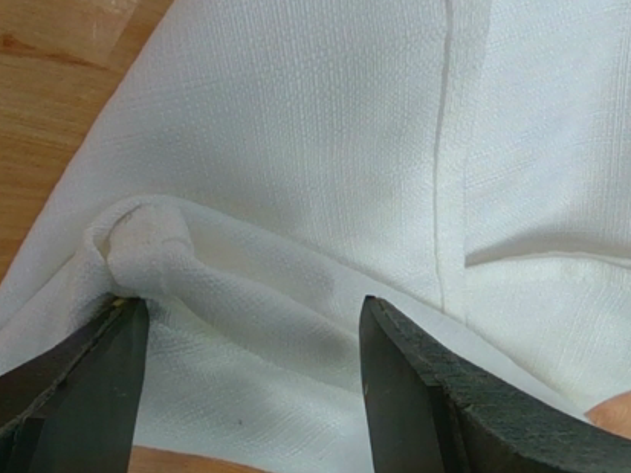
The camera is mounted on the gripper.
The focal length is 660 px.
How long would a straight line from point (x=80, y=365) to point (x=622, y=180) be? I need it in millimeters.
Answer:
Around 172mm, point to point.
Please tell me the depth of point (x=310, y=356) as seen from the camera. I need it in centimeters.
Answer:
About 17.2cm from the camera.
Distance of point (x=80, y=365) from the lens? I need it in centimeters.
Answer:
I'd say 9.7cm.
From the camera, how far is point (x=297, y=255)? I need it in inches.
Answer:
Around 6.5in.
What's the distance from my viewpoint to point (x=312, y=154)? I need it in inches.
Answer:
Around 6.2in.
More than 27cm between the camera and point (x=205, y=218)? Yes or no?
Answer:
No.
